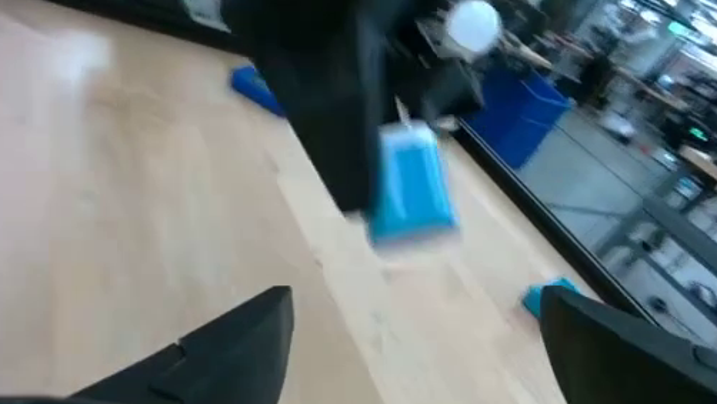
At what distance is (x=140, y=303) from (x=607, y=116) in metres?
4.993

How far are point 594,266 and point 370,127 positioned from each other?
0.399 metres

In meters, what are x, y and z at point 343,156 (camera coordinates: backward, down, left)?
(-0.142, -0.014, 0.005)

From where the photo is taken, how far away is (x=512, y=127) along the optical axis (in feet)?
9.912

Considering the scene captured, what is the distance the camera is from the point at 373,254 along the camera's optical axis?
32.9 cm

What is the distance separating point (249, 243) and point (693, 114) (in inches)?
182.69

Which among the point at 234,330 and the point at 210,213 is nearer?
the point at 234,330

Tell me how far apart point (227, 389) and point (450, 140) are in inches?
21.89

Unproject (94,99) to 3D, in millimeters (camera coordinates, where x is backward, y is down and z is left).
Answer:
(-325, -70, 181)

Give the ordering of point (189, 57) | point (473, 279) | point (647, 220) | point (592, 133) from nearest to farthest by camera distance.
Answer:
point (473, 279) < point (189, 57) < point (647, 220) < point (592, 133)

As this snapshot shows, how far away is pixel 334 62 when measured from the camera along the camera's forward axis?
14.7cm

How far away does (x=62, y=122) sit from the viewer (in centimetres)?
29.1

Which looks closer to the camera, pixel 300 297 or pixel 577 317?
pixel 577 317

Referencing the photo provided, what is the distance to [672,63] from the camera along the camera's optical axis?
4016 millimetres

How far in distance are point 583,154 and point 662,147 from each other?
2.207ft

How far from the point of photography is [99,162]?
10.96 inches

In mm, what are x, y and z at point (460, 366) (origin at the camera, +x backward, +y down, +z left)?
(-279, 102, -63)

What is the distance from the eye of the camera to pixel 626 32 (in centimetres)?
429.3

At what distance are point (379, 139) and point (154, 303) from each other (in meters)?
0.145

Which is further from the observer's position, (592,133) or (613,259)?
(592,133)

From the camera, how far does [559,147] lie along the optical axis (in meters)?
4.320

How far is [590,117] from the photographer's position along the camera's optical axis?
4534 mm

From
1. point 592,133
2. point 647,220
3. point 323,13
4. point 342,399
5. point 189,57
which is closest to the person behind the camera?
point 323,13
